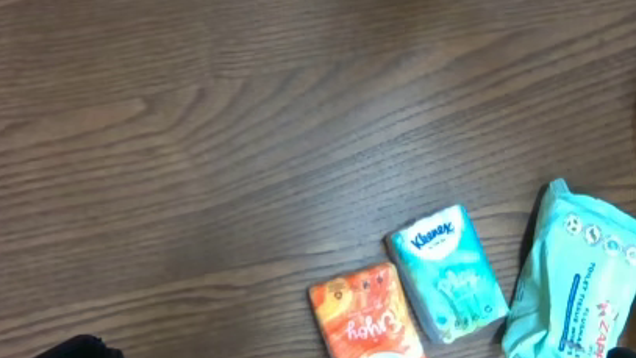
Question: If you subtract the horizontal image position of the teal tissue pack at pixel (436, 249) from that of the teal wipes pack at pixel (582, 272), measured from the left edge, is the result positive?
Answer: yes

Question: To guard the teal tissue pack at pixel (436, 249) against a sideways collision with the teal wipes pack at pixel (582, 272), on which side of the teal tissue pack at pixel (436, 249) should a bumper go, left or right?
Answer: right

